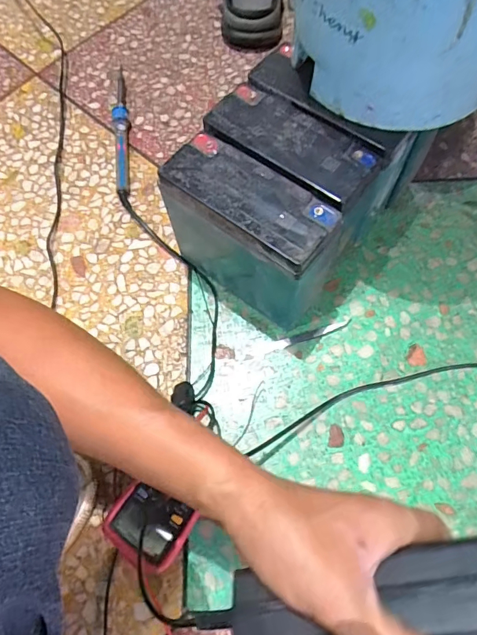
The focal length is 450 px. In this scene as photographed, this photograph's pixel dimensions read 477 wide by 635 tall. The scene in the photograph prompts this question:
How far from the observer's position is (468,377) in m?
0.52

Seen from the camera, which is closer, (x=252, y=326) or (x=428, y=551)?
(x=428, y=551)

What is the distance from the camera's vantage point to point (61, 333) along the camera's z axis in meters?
0.28

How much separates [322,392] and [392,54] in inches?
13.47

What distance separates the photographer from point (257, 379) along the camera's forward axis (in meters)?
0.53

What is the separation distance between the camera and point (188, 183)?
0.43 meters

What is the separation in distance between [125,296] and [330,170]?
300 mm

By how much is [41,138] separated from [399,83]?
53.1 cm

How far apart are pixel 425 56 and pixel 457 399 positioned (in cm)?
35.4

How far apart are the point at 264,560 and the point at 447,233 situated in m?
0.51

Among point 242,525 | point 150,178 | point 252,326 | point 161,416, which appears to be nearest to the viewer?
point 242,525

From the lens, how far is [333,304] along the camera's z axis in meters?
0.56

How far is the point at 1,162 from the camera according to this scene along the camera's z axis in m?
0.67

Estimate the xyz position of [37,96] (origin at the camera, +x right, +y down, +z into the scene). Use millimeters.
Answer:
(-322, -354, 715)

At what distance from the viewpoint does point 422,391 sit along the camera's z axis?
0.51 meters

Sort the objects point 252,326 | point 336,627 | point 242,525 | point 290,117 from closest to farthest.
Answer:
1. point 336,627
2. point 242,525
3. point 290,117
4. point 252,326

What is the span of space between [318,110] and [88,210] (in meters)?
0.34

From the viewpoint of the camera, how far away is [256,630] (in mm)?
240

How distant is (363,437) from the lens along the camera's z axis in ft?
1.63

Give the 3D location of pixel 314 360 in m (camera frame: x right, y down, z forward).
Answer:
(0.091, 0.051, 0.534)

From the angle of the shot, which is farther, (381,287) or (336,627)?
(381,287)

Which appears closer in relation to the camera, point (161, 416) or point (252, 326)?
point (161, 416)

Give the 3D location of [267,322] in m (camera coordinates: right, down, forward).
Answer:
(0.035, 0.006, 0.550)
